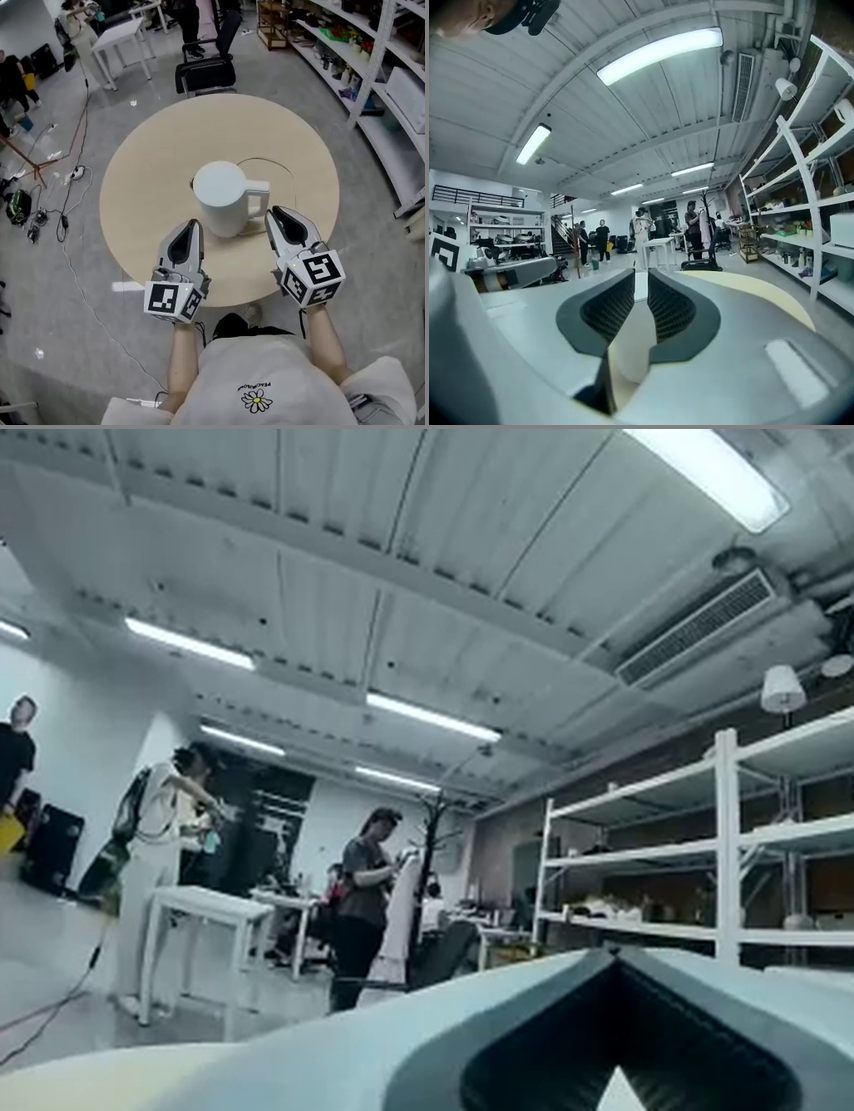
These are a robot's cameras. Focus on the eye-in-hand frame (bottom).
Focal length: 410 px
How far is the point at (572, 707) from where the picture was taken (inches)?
147.6 in.
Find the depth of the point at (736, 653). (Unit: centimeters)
185.2 cm.
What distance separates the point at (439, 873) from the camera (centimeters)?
576.1 cm.
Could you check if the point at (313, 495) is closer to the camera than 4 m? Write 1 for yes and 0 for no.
1
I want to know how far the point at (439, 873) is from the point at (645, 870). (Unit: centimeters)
338.4 cm.
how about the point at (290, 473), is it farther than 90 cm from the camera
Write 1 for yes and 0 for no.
1
